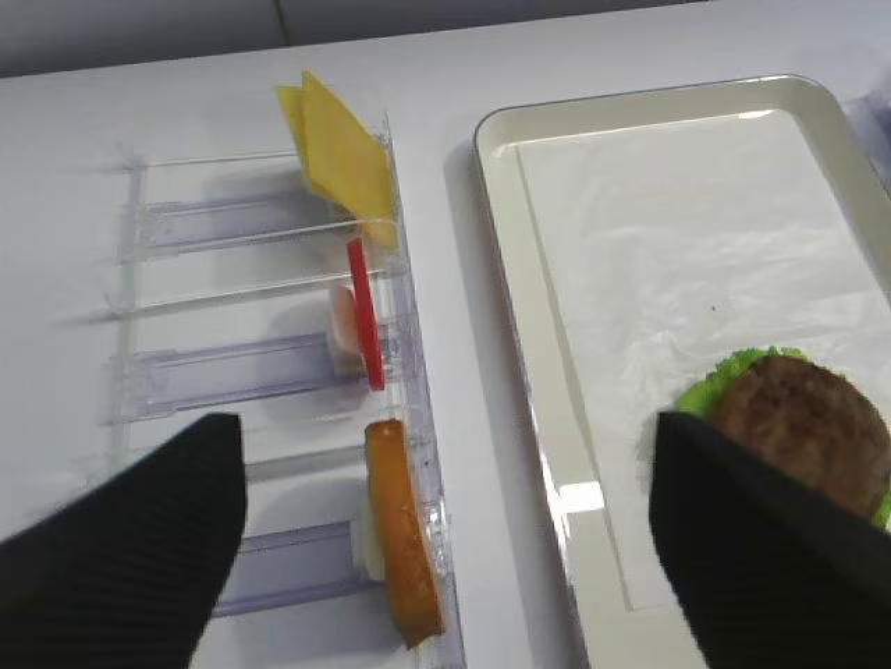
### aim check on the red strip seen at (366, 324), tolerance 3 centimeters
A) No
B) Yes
A) No

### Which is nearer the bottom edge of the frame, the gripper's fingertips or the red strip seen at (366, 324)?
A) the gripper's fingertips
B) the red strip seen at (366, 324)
A) the gripper's fingertips

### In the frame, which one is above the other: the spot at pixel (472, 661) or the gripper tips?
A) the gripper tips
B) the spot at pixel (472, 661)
A) the gripper tips

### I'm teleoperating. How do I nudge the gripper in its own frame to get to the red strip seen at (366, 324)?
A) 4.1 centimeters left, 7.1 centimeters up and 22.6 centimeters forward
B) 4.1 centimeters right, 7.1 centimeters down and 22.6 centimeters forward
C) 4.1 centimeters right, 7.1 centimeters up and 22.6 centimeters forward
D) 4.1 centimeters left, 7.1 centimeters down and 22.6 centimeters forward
D) 4.1 centimeters left, 7.1 centimeters down and 22.6 centimeters forward

